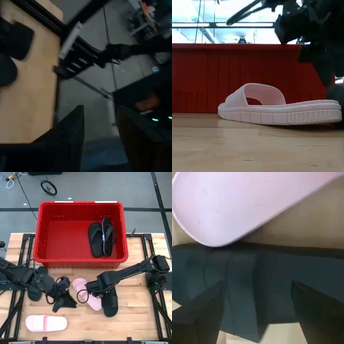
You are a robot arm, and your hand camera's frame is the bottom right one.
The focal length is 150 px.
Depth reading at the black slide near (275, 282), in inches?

5.7 in from the camera.

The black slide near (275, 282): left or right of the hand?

From what I can see, right.

